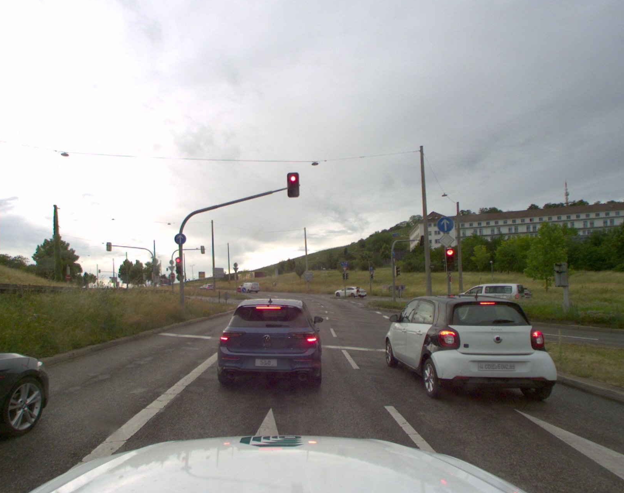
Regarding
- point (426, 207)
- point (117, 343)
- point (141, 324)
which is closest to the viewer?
point (117, 343)

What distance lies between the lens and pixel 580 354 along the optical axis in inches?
375

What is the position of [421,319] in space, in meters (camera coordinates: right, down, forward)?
(1.89, 1.30, 6.87)

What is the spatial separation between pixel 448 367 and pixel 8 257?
75.2 meters

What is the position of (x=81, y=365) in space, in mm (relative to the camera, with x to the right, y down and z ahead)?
(-4909, 2454, 7181)

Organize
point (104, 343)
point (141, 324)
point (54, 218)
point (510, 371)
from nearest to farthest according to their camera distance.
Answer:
1. point (510, 371)
2. point (104, 343)
3. point (141, 324)
4. point (54, 218)

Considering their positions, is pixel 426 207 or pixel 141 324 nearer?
pixel 141 324

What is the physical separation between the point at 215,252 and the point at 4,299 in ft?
164

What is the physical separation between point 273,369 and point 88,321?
23.9 feet

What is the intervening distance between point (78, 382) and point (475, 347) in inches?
247

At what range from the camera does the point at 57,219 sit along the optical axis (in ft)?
145

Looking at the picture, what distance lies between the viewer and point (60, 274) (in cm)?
4319

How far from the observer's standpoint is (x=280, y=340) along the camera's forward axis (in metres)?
5.69

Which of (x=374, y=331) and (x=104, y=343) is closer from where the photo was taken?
(x=104, y=343)

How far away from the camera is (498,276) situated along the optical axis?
66.4 meters

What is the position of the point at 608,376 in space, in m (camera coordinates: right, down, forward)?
(4.83, 2.16, 6.66)

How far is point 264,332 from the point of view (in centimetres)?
571

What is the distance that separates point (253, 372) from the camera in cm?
551

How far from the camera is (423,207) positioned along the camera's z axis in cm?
3039

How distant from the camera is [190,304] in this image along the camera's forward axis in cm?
1993

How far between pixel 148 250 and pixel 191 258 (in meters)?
26.2

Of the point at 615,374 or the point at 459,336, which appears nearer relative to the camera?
the point at 459,336

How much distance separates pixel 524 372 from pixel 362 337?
26.8 feet
